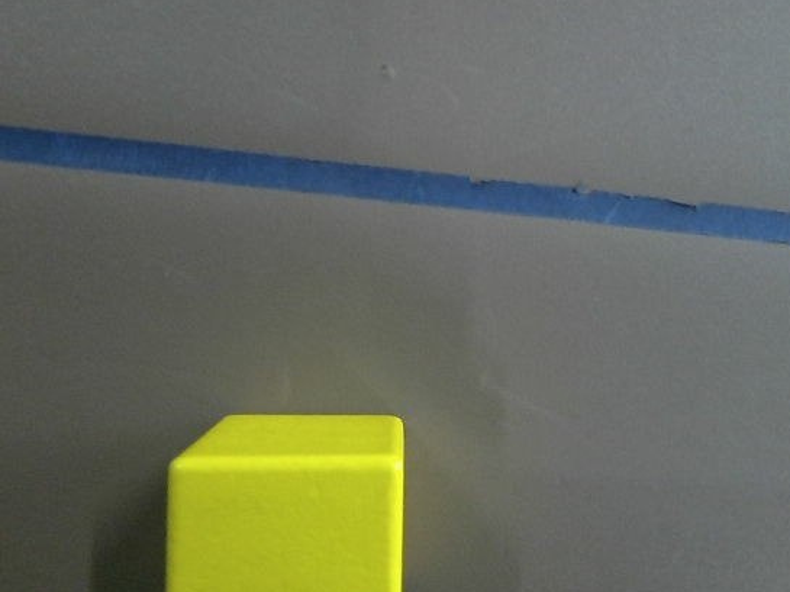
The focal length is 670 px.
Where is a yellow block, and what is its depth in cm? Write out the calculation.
Location: (284, 504)
Endpoints: (168, 512), (402, 512)
Apparent size = 402 - 168 = 234 px
Physical size ≈ 4.9 cm
Depth = focal length × physical size / apparent size = 670 × 4.9 / 234 = 14.0 cm
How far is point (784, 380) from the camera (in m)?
0.207
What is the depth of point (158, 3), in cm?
19.1
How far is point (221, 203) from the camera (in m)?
0.192
